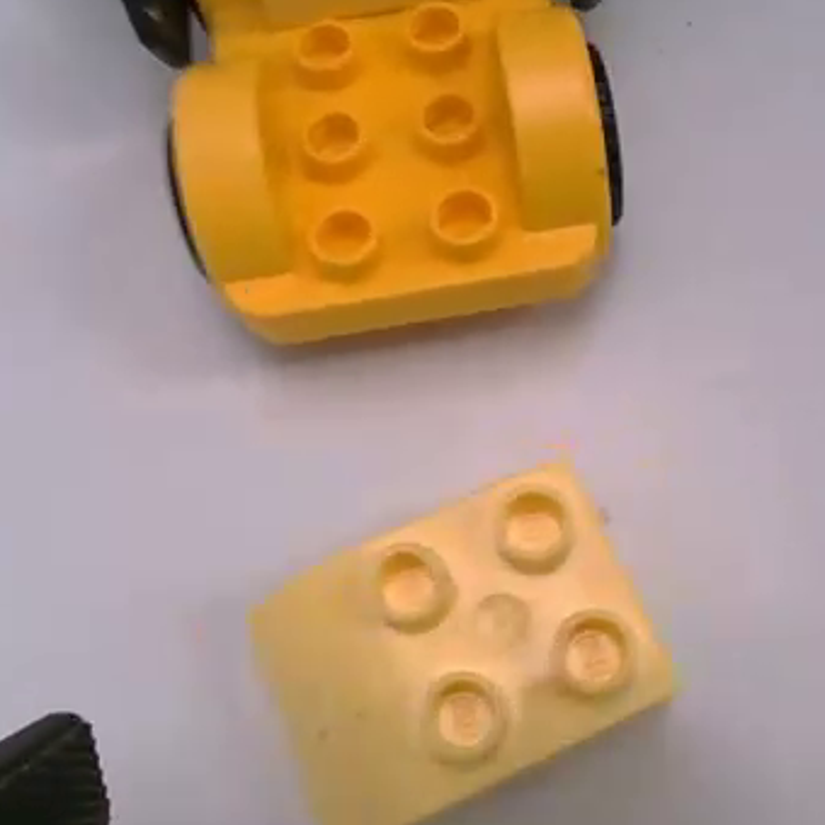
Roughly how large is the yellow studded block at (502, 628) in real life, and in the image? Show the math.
Real size ≈ 4.5 cm
Edges: (289, 731), (622, 571)
Apparent size = sqrt((622 - 289)^2 + (731 - 571)^2) = 369 px
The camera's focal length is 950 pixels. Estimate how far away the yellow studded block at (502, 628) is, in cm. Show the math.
Distance = focal length * real size / apparent size = 950 * 4.5 / 369 = 11.6 cm
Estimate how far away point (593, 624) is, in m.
0.111
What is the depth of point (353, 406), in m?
0.143
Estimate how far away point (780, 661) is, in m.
0.128
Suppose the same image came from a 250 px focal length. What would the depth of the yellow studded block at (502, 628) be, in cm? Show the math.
Distance = focal length * real size / apparent size = 250 * 4.5 / 369 = 3.0 cm
